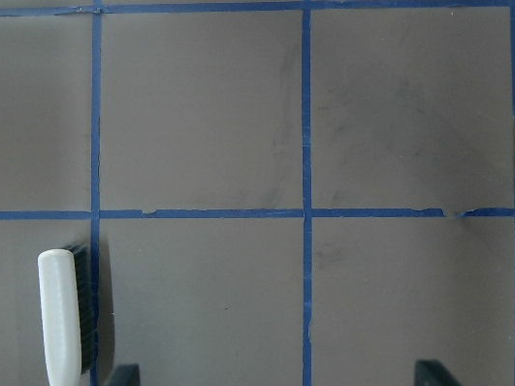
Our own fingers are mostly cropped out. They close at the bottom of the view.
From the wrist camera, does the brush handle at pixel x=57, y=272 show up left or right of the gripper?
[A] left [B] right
[A] left
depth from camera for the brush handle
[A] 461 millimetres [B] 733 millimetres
[A] 461 millimetres
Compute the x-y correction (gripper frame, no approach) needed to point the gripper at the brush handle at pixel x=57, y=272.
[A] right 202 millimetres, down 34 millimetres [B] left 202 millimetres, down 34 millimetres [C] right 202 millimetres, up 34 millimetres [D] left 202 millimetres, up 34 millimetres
[B] left 202 millimetres, down 34 millimetres
